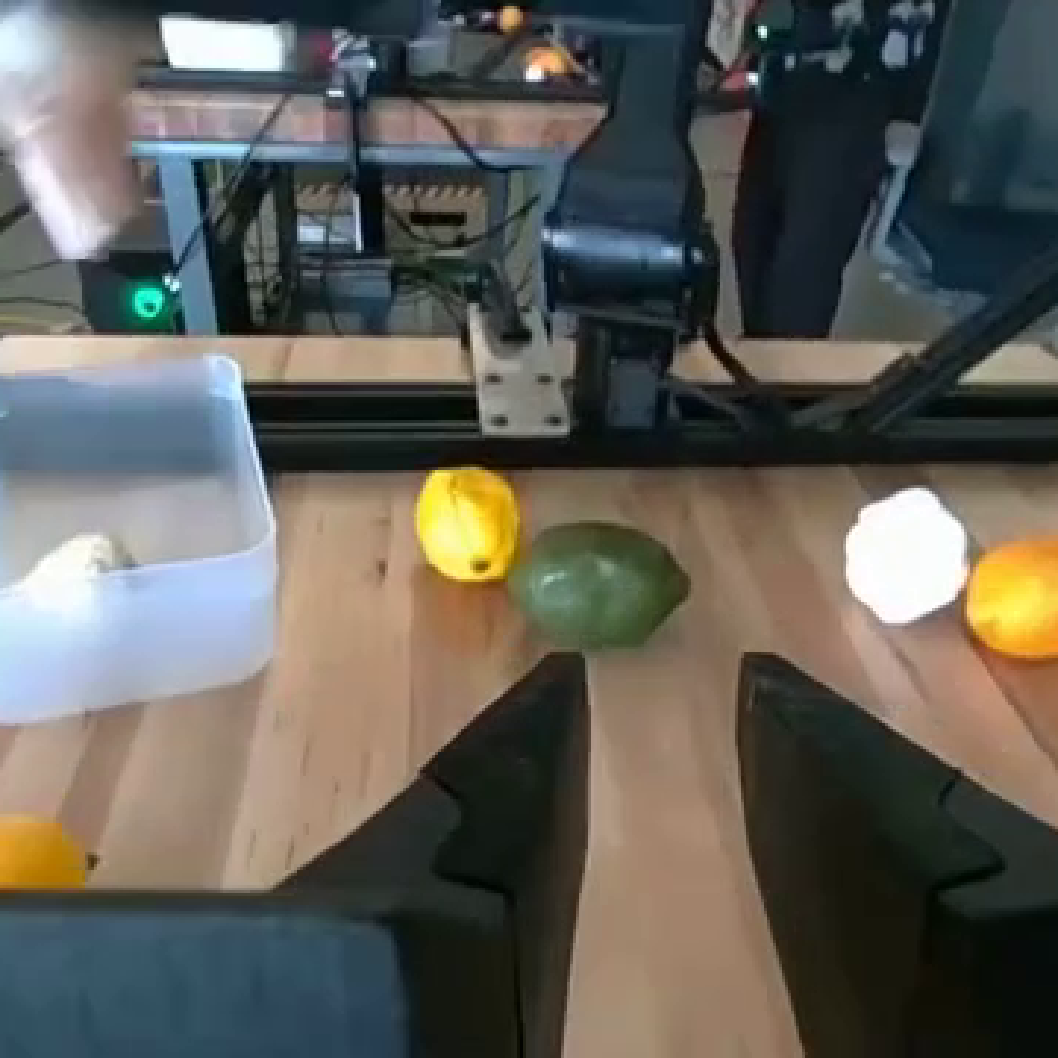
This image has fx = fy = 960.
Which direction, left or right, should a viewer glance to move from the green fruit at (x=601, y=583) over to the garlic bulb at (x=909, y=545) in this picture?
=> right
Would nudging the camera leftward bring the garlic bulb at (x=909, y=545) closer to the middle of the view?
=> no
